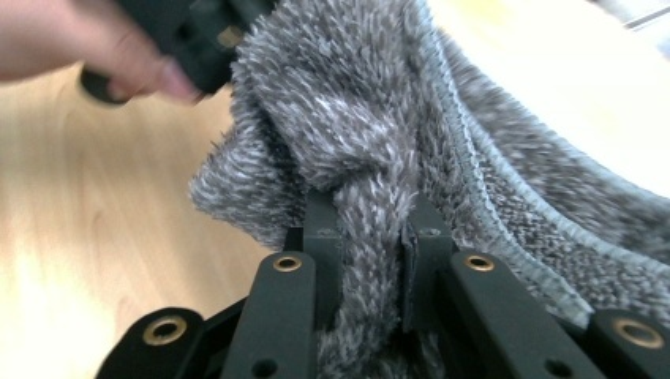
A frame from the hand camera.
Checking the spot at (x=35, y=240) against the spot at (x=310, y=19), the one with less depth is the spot at (x=310, y=19).
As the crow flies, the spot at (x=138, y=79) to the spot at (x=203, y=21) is 50 mm.
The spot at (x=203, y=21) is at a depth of 92 mm.
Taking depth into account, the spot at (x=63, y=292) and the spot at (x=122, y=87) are 122 mm apart.
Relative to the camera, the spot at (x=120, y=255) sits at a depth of 199 mm.
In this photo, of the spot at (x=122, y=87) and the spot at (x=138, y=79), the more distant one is the spot at (x=122, y=87).
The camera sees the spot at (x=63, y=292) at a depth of 188 mm.
